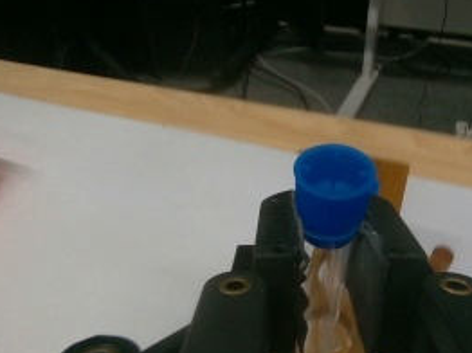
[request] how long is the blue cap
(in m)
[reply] Estimated 0.019 m.
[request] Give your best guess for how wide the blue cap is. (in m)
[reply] About 0.013 m, judging by the image.
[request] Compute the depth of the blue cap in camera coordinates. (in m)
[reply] About 0.071 m.
